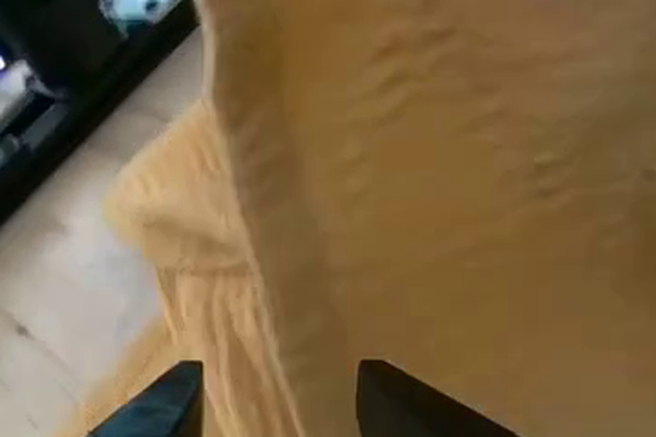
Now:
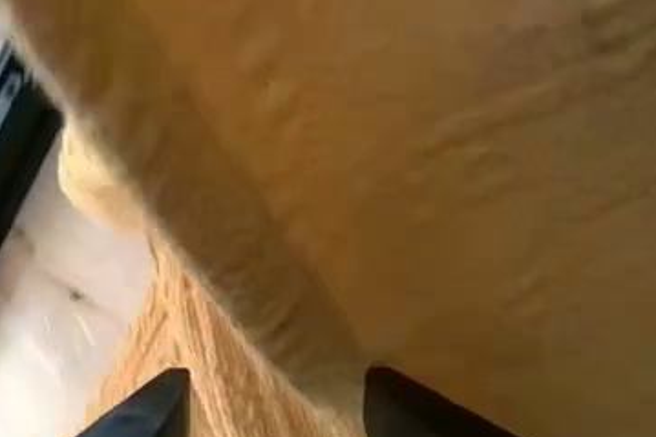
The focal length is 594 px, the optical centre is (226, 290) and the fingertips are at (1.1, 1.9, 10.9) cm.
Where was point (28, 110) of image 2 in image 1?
[19, 167]
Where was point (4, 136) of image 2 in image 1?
out of view
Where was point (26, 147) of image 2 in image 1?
[6, 196]
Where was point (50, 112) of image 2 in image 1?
[38, 172]
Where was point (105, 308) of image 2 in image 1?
[46, 347]
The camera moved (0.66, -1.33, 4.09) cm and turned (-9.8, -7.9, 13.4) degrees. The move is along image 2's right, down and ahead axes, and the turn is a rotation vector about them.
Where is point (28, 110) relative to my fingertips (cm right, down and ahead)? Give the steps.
In image 1: (19, 167)
Lens distortion: small
Without the rotation = (19, 167) rotated by (9.8, 7.9, -13.4) degrees = (65, 108)
Disparity in x = 65 - 28 = 37 px
Pixels from centre = 65 - 226 = -161 px
Depth = (focal length · move right - pixels from centre · move ahead) / disparity = (594 · 0.66 - (-161) · 4.09) / 37 = (392.04 - (-658.49)) / 37 = 1050.53 / 37 = 28.4 cm
Right of the camera = (x - centre x) · depth / focal length = (28 - 226) · 28.4 / 594 = -9.5 cm
Down from the camera = (y - centre y) · depth / focal length = (110 - 290) · 28.4 / 594 = -8.6 cm
Offset = (right, down, depth) - fingertips = (-9.5, -8.6, 28.4) - (1.1, 1.9, 10.9) = (-10.6, -10.5, 17.5) cm
Between the fingers? no
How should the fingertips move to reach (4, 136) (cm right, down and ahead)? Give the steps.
In image 1: out of view, so can't triangulate
Estimated depth ≈ 27.9 cm
Right of the camera = (x - centre x) · depth / focal length = (4 - 226) · 27.9 / 594 = -10.4 cm
Down from the camera = (y - centre y) · depth / focal length = (136 - 290) · 27.9 / 594 = -7.2 cm
Offset = (right, down, depth) - fingertips = (-10.4, -7.2, 27.9) - (1.1, 1.9, 10.9) = (-11.5, -9.1, 17.0) cm
Between the fingers? no
